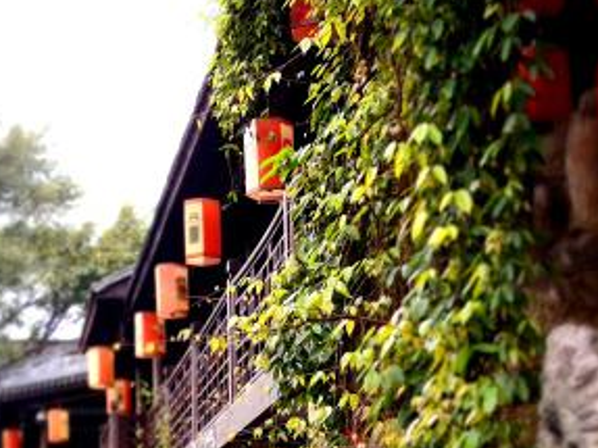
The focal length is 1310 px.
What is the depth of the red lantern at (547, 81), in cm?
512.5
